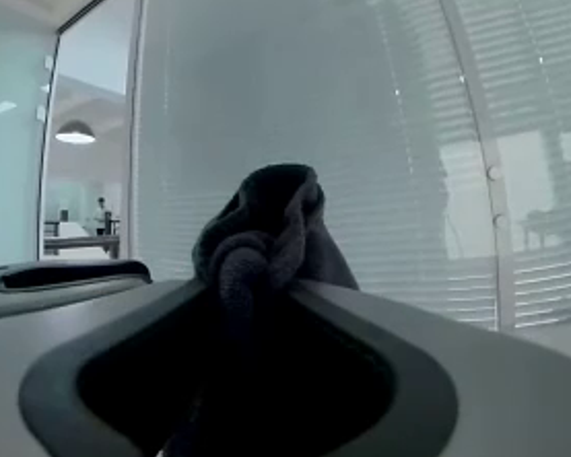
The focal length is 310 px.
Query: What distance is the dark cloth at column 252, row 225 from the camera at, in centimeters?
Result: From the viewpoint of this photo, the dark cloth at column 252, row 225 is 11.0 centimeters away.
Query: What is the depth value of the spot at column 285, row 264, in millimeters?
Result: From the viewpoint of this photo, the spot at column 285, row 264 is 104 millimeters away.
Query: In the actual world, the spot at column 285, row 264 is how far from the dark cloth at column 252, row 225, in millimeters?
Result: The distance of the spot at column 285, row 264 from the dark cloth at column 252, row 225 is about 18 millimeters.
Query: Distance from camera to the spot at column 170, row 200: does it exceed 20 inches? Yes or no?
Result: yes
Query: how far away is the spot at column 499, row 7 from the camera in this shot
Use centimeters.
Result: The spot at column 499, row 7 has a depth from the camera of 51.3 centimeters.
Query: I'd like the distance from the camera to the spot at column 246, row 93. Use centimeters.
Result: Measured from the camera, the spot at column 246, row 93 is 82.2 centimeters away.
